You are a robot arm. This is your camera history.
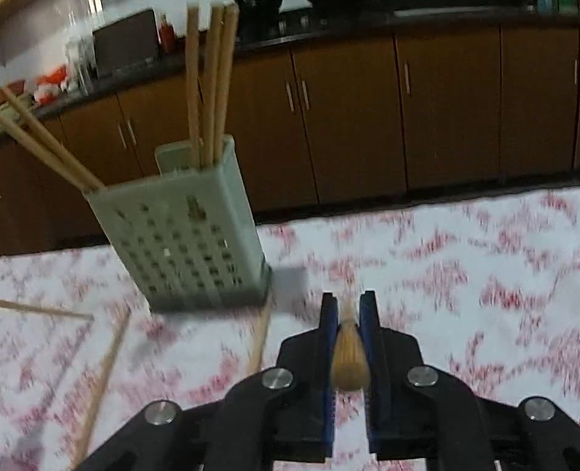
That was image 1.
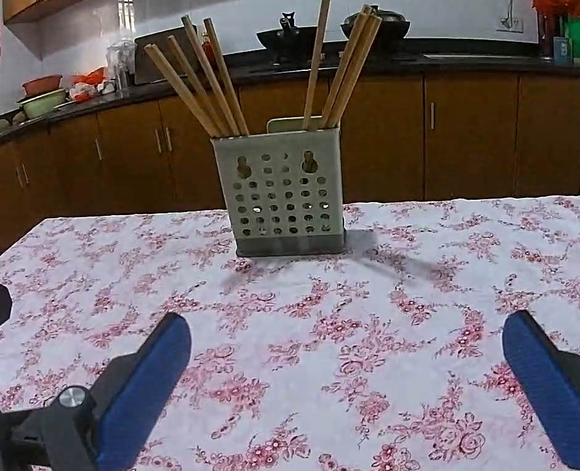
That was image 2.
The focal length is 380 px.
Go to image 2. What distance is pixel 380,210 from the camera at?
around 20.2 in
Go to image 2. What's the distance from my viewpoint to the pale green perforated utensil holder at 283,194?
around 15.9 in
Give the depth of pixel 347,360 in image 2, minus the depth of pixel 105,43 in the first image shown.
-58.2 in
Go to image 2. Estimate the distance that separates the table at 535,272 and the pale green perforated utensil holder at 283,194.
around 11.2 in
